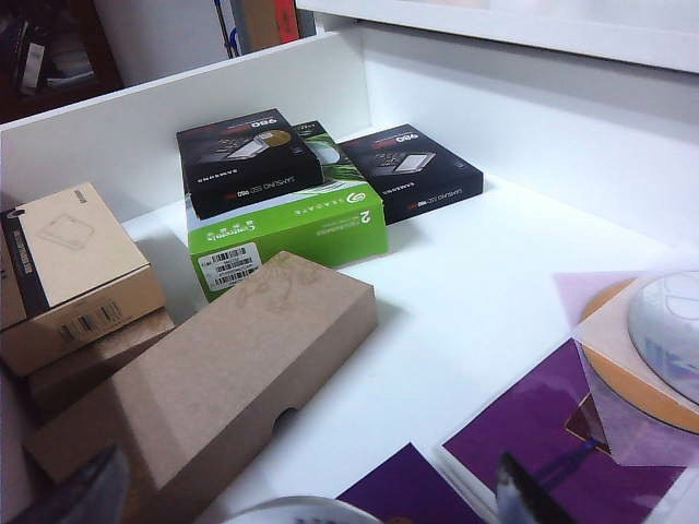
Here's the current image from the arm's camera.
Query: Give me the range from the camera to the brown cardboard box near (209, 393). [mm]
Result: 255 mm
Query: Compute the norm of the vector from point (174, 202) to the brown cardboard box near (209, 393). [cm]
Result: 29.3 cm
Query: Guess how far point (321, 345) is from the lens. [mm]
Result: 283 mm
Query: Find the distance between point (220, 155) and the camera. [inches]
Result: 15.9 in
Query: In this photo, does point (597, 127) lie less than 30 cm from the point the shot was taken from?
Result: No
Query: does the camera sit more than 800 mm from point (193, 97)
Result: No
